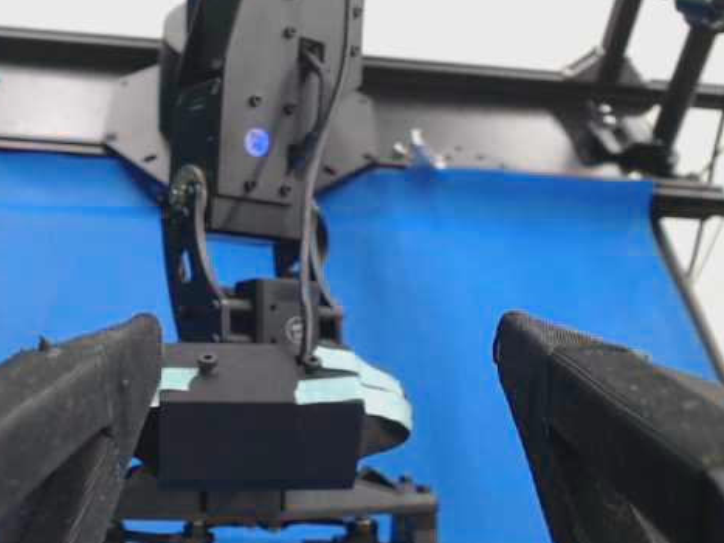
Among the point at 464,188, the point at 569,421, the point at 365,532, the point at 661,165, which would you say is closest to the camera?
the point at 569,421

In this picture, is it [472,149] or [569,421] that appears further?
[472,149]

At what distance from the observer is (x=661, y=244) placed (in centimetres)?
71.7

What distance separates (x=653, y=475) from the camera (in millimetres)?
101

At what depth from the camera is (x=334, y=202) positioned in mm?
691

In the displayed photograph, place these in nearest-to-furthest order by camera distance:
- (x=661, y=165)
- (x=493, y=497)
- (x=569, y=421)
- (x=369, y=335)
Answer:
(x=569, y=421), (x=493, y=497), (x=369, y=335), (x=661, y=165)

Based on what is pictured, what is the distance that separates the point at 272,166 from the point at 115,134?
362 millimetres

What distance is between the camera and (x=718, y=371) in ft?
2.048

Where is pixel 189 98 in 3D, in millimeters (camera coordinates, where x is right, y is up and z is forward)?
(-66, 66, 375)

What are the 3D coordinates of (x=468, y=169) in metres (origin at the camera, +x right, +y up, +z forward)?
(0.076, 0.073, 0.714)

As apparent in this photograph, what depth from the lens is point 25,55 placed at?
31.76 inches

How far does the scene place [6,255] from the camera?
24.34 inches

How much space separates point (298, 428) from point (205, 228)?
11.0cm

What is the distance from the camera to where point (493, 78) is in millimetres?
849

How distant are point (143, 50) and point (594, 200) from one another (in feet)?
1.255

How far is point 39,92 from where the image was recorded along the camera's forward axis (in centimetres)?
77.1

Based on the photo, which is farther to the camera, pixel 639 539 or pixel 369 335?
pixel 369 335

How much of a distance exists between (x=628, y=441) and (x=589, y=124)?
2.467 ft

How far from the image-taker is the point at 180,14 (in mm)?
687

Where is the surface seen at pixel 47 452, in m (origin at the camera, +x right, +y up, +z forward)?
(-0.038, -0.022, 0.117)

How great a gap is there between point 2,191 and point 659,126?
0.511 m

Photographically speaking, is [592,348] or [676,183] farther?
[676,183]

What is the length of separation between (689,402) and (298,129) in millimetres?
272
